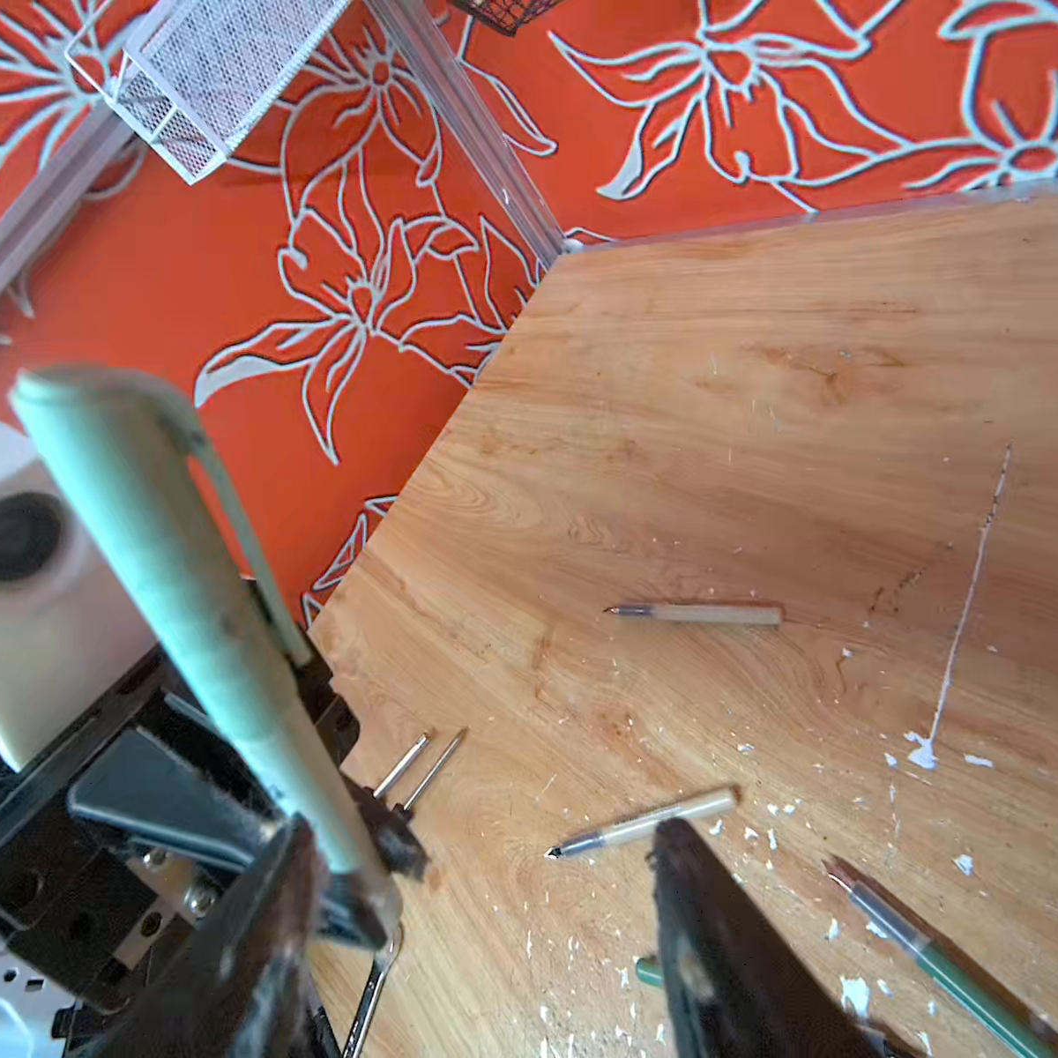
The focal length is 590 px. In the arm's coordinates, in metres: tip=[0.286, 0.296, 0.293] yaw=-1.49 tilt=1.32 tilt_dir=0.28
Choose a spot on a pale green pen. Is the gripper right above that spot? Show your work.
Pale green pen: pixel (117, 435)
Going straight down, the gripper lands at: (881, 1025)
Offset right in the image: about 0.006 m, ignoring height (the point only appears left of the landing spot because of the viewpoint)
Offset up in the image: about 0.022 m
Image right, in the arm's axes = (cos(yaw), sin(yaw)) = (cos(-1.49), sin(-1.49)) = (0.081, -0.997)
Image up, in the arm's axes = (-sin(yaw), cos(yaw)) = (0.997, 0.081)
Move = offset right * image right + offset up * image up = 0.006 * (0.081, -0.997) + 0.022 * (0.997, 0.081) = (0.022, -0.004) m
Goal = tip + move = (0.286, 0.296) + (0.022, -0.004) = (0.308, 0.292) m
Length of the move = sqrt(0.022^2 + (-0.004)^2) = 0.022 m
Lined up (within 0.02 m)? 0.022 >= 0.02, so no
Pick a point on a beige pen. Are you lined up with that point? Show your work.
Beige pen: pixel (711, 802)
Going straight down, the gripper lands at: (881, 1025)
Offset right in the image: about -0.044 m
Offset up in the image: about 0.091 m
Image right, in the arm's axes = (cos(yaw), sin(yaw)) = (cos(-1.49), sin(-1.49)) = (0.081, -0.997)
Image up, in the arm's axes = (-sin(yaw), cos(yaw)) = (0.997, 0.081)
Move = offset right * image right + offset up * image up = -0.044 * (0.081, -0.997) + 0.091 * (0.997, 0.081) = (0.087, 0.051) m
Goal = tip + move = (0.286, 0.296) + (0.087, 0.051) = (0.373, 0.347) m
Length of the move = sqrt(0.087^2 + 0.051^2) = 0.101 m
Lined up (within 0.02 m)? 0.101 >= 0.02, so no
